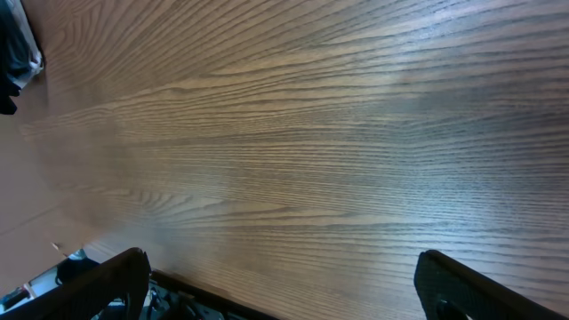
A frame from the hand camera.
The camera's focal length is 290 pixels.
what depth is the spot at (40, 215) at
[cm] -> I'd say 80.2 cm.
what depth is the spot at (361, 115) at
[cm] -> I'd say 24.6 cm.
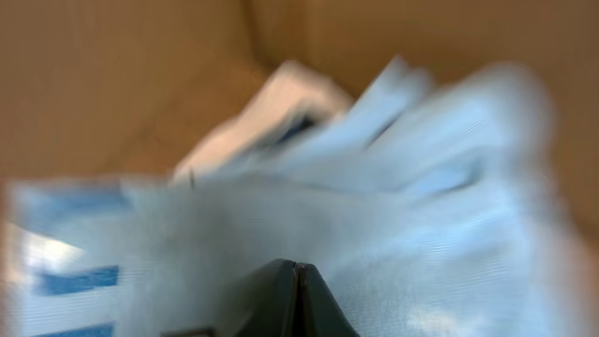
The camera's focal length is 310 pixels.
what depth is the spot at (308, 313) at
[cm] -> I'd say 6.4 cm.
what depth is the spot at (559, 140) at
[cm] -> I'd say 21.9 cm.
